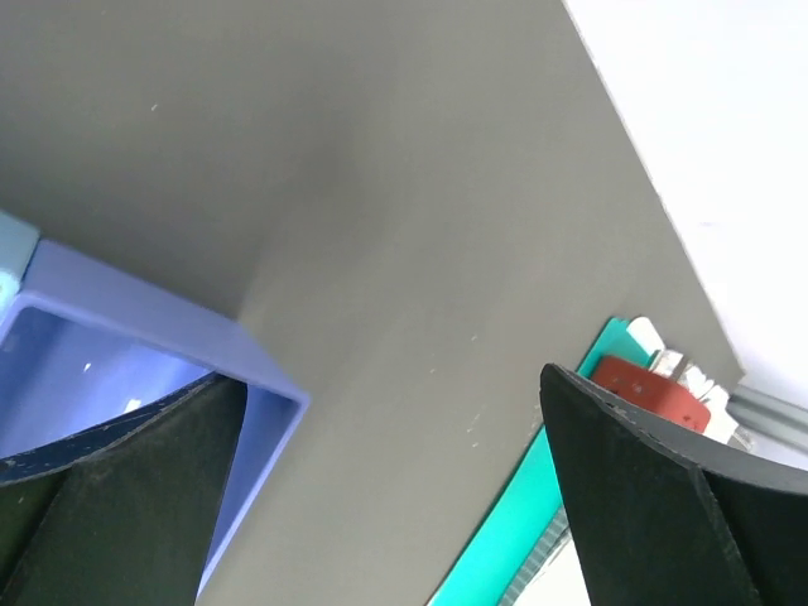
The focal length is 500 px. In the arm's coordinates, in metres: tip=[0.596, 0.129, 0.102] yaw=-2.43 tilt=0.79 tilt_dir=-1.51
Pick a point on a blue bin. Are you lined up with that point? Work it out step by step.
Blue bin: pixel (96, 344)
Spot straight below the gripper: (303, 314)
Gap right in the image: about -0.077 m
Gap up in the image: about 0.000 m
Image right, in the arm's axes = (cos(yaw), sin(yaw)) = (cos(-2.43), sin(-2.43)) = (-0.757, -0.653)
Image up, in the arm's axes = (-sin(yaw), cos(yaw)) = (0.653, -0.757)
Move = gap right * image right + gap up * image up = -0.077 * (-0.757, -0.653) + 0.000 * (0.653, -0.757) = (0.058, 0.050) m
Goal = tip + move = (0.596, 0.129) + (0.058, 0.050) = (0.654, 0.179) m
Length of the move = sqrt(0.058^2 + 0.050^2) = 0.077 m
Lined up (within 0.02 m)? 0.077 >= 0.02, so no
